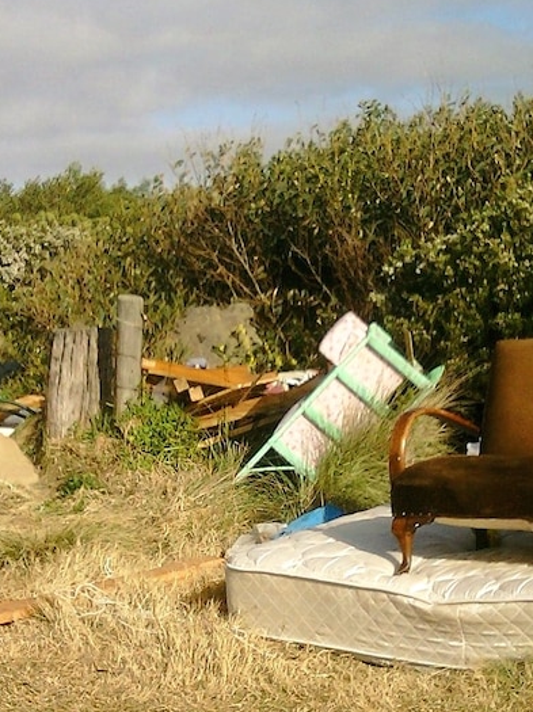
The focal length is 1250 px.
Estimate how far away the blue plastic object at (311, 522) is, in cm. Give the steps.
Edges: (279, 533), (341, 508)
Actual span ≈ 34.6 cm
Span in the image = √((341 − 279)² + (533 − 508)²) = 67 px
Depth = focal length × actual span / span in the image = 1250 × 34.6 / 67 = 645.5 cm
